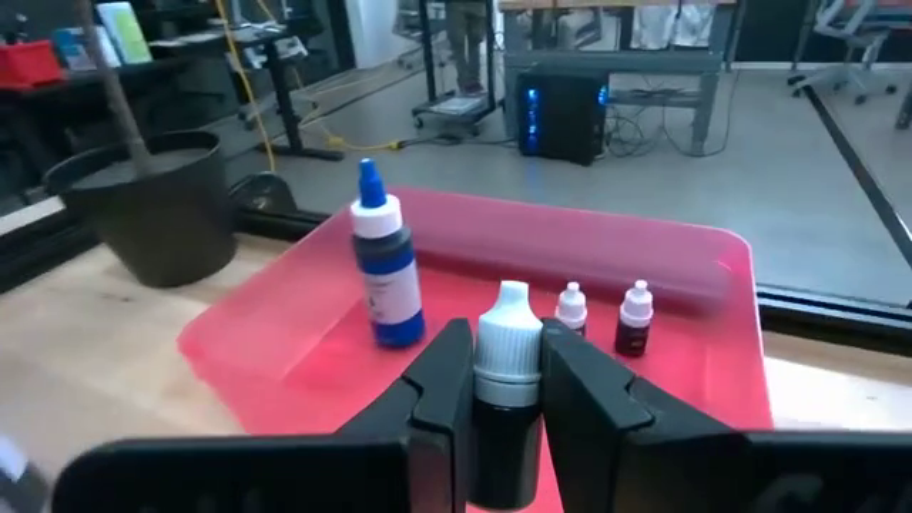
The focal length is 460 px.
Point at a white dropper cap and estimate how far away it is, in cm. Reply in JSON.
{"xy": [508, 375], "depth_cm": 9.3}
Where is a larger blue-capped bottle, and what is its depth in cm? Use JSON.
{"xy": [385, 251], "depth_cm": 25.8}
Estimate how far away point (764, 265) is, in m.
1.692
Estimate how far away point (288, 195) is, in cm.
48.4
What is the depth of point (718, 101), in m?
3.322
